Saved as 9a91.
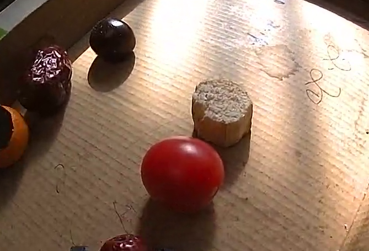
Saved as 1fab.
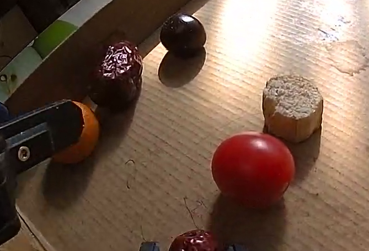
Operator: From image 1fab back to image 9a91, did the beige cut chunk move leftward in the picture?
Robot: yes
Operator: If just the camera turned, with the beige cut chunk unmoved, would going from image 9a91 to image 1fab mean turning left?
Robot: yes
